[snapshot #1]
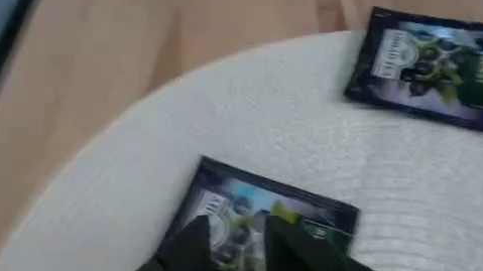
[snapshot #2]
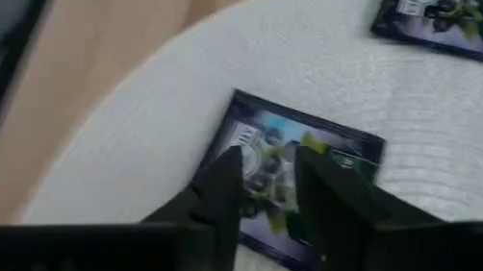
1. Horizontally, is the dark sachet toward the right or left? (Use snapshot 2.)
right
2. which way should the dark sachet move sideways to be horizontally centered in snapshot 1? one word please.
left
